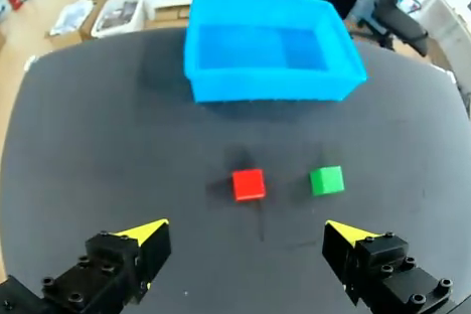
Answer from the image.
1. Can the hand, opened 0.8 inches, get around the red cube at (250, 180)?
No
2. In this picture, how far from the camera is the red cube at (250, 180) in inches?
8.8 inches
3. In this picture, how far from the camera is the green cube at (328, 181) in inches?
9.2 inches
